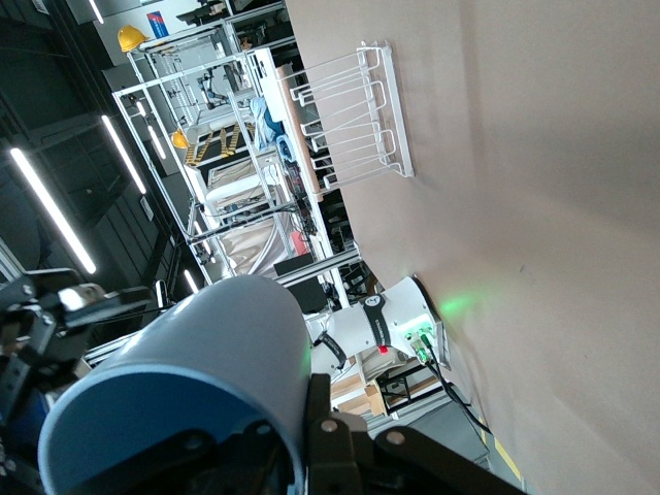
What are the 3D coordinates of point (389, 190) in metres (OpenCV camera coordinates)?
(0.133, -0.138, 0.936)

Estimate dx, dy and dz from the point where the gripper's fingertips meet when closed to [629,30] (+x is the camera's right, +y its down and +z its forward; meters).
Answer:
(0.215, -0.210, 0.109)

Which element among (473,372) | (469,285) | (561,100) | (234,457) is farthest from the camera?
(473,372)

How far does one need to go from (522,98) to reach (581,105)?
0.074 metres

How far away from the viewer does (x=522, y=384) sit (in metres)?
0.618

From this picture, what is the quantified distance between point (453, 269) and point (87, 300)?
0.576m

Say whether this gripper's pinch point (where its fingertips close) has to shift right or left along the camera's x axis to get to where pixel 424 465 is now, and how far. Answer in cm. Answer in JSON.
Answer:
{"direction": "right", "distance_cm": 3.3}

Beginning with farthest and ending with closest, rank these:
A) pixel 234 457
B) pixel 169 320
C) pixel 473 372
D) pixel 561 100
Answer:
pixel 473 372 → pixel 561 100 → pixel 169 320 → pixel 234 457

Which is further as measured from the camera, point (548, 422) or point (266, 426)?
point (548, 422)

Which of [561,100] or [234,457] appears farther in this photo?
[561,100]

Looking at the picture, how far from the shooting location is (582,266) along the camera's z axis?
1.297 feet

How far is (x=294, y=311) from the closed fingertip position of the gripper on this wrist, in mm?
34

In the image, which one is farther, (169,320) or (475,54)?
(475,54)

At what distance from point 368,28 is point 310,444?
2.456ft

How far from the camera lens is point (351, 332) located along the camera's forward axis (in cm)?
94.7

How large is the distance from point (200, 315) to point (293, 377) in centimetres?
3.8

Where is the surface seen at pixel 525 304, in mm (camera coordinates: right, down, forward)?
(256, 74, 527)

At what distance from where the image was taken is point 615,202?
1.086ft

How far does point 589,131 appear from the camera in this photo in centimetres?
33.2

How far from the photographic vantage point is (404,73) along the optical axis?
0.632m

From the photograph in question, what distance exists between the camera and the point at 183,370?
106 millimetres

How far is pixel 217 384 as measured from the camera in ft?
0.350

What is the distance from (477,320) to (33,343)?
0.631 meters

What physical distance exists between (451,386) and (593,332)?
0.664 meters

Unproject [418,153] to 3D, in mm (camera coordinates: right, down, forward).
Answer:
(149, -167, 694)

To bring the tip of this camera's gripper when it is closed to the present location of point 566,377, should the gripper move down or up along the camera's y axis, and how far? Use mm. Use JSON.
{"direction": "down", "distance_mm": 100}

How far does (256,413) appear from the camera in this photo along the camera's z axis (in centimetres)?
18.8
